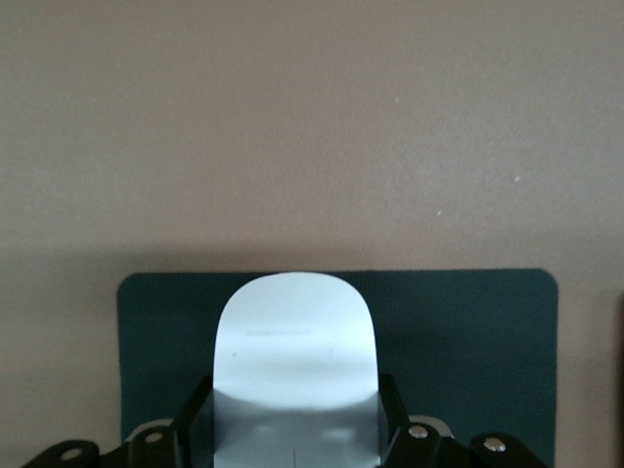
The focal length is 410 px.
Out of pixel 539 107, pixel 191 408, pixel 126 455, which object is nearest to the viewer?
pixel 126 455

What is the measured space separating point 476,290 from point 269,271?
0.098 meters

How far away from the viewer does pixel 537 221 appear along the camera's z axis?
18.6cm

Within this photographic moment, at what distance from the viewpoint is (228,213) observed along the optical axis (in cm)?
18.9

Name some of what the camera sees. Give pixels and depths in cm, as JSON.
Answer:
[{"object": "white mouse", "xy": [295, 340], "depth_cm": 14.8}]

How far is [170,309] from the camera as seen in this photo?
0.191 meters

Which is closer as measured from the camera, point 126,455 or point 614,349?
point 126,455

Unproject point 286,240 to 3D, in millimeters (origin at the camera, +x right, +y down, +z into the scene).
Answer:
(-12, 3, 189)

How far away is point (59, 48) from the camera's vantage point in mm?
186

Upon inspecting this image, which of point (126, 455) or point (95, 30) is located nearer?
point (126, 455)

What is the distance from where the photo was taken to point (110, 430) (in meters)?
0.196

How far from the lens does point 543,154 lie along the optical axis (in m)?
0.184

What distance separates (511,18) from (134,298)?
8.48 inches

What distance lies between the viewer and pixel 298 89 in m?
0.185

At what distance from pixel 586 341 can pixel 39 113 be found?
0.909 feet

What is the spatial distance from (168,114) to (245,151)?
3.9cm

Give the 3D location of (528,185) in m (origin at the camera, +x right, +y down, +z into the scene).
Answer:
(0.100, -0.023, 0.185)

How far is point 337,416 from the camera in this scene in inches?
5.59
